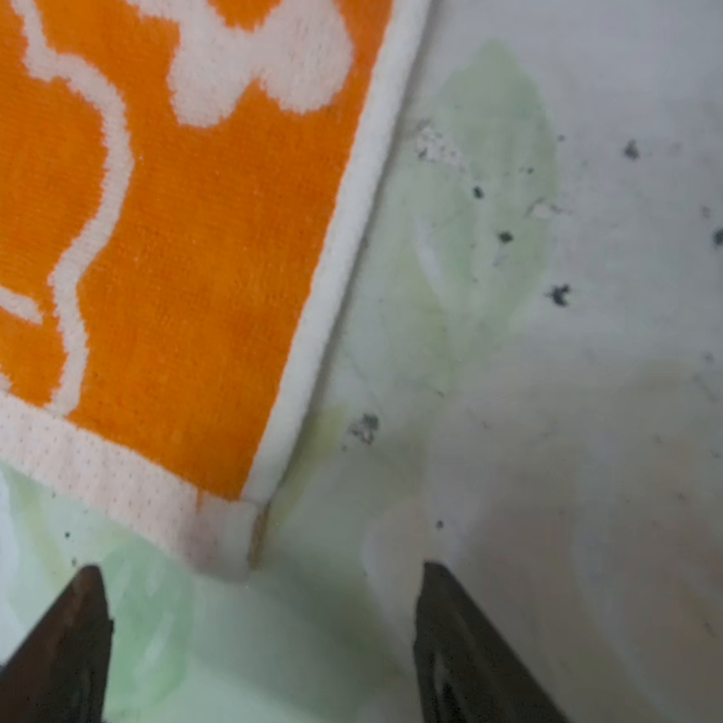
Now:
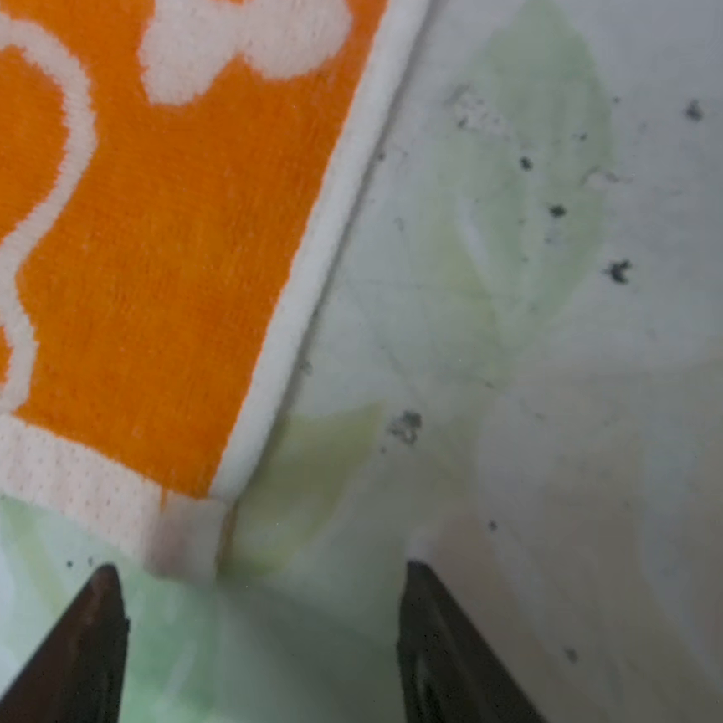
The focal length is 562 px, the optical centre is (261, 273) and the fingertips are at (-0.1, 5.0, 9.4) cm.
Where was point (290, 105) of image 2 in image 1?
[303, 128]
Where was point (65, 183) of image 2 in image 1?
[110, 201]
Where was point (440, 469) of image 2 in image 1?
[394, 469]
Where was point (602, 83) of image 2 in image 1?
[549, 122]
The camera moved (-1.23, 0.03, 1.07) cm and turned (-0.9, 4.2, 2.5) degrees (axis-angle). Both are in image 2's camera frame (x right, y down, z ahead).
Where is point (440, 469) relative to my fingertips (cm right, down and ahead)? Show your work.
Same point in image 1: (394, 469)
Lens distortion: small
Without the rotation = (394, 469) rotated by (0.9, -4.2, -2.5) degrees = (359, 451)
Shift in x = 359 − 440 = -81 px
Pixels from centre = 359 − 261 = 98 px
Depth = (focal length × move right − pixels from centre × move ahead) ÷ shift = (562 × (-1.23) − 98 × 1.07) ÷ (-81) = (-691.26 − 104.86) ÷ (-81) = -796.12 ÷ (-81) = 9.8 cm
Right of the camera ≈ 3.1 cm
Down from the camera ≈ 3.2 cm
From the fingertips = (right, down, depth) − fingertips = (3.1, 3.2, 9.8) − (-0.1, 5.0, 9.4) = (3.2, -1.8, 0.4) cm
Is that point where the fingertips would close? maybe
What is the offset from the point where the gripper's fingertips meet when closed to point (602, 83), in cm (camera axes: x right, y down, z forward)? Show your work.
Same point in image 1: (549, 122)
Lens distortion: small
Without the rotation = (549, 122) rotated by (0.9, -4.2, -2.5) degrees = (493, 107)
Shift in x = 493 − 602 = -109 px
Pixels from centre = 493 − 261 = 232 px
Depth = (focal length × move right − pixels from centre × move ahead) ÷ shift = (562 × (-1.23) − 232 × 1.07) ÷ (-109) = (-691.26 − 248.24) ÷ (-109) = -939.5 ÷ (-109) = 8.6 cm
Right of the camera ≈ 5.2 cm
Down from the camera ≈ -2.7 cm
From the fingertips = (right, down, depth) − fingertips = (5.2, -2.7, 8.6) − (-0.1, 5.0, 9.4) = (5.3, -7.7, -0.8) cm
Is that point where the fingertips would close? no
